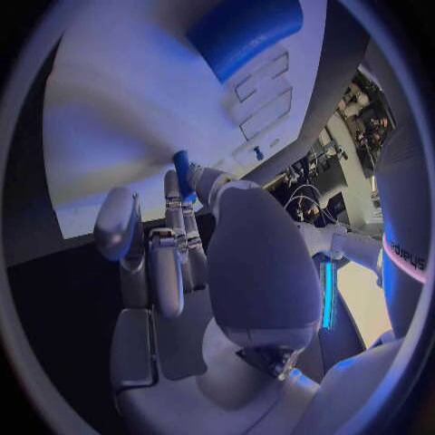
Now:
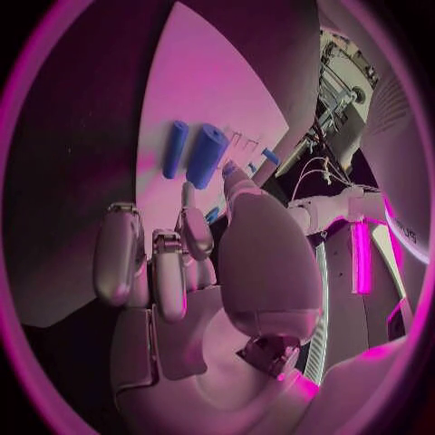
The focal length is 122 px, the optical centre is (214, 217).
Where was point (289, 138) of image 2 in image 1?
[288, 153]
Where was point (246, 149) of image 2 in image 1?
[279, 103]
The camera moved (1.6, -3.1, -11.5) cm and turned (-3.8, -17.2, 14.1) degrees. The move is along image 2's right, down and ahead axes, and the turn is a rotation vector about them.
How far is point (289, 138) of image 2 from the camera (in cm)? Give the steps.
In image 1: (288, 153)
Lens distortion: too large to triangulate
Depth ≈ 38.6 cm
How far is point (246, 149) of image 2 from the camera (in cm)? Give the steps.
In image 1: (279, 103)
Lens distortion: too large to triangulate
Depth ≈ 18.6 cm
